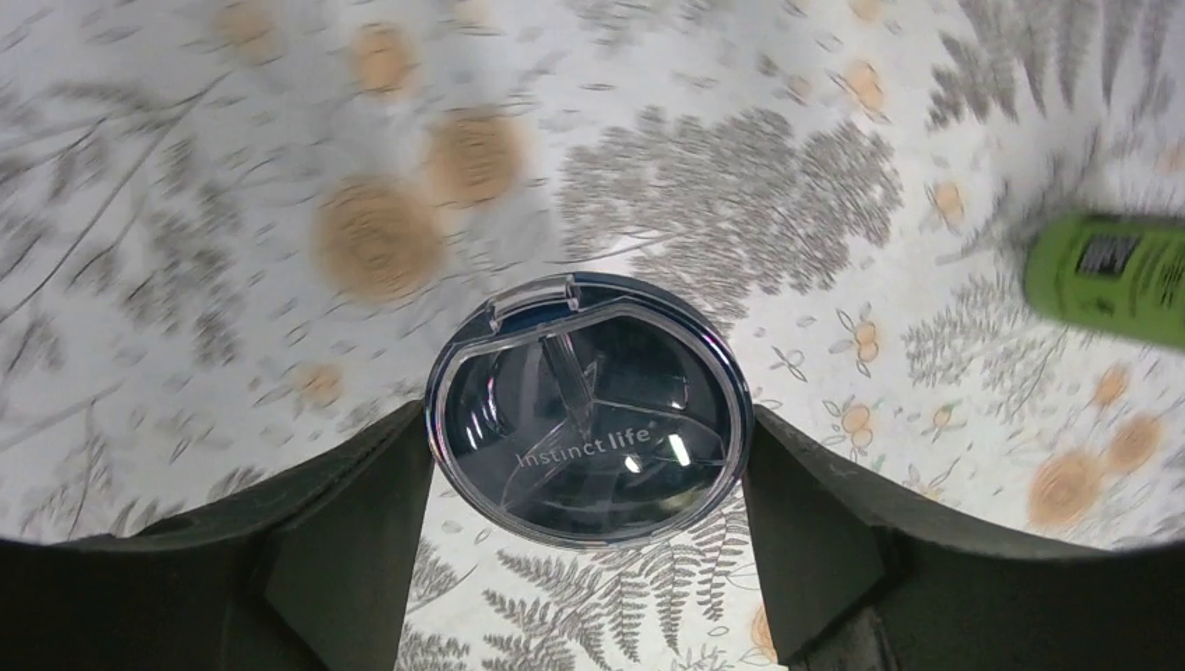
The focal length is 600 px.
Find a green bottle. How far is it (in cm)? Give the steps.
Position in the image: (1104, 269)
Edges: (1102, 330), (1109, 216)
Size in the image = sqrt((1109 - 1102)^2 + (330 - 216)^2) = 114 px
Physical size: about 4.4 cm
Distance = focal length * physical size / size in the image = 600 * 4.4 / 114 = 23.2 cm
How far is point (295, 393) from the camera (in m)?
0.20
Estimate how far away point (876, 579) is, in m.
0.07
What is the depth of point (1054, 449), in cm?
27.9
